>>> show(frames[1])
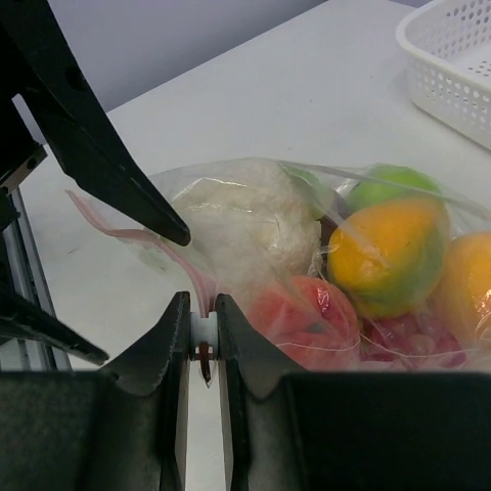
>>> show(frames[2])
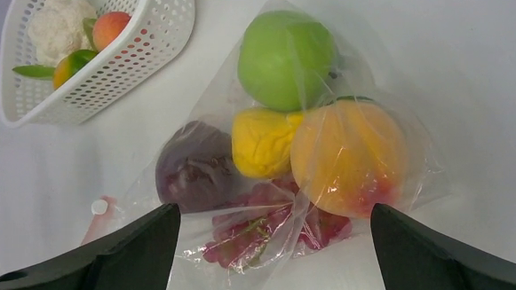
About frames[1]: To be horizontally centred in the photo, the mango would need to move left.
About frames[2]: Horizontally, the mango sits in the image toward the right.
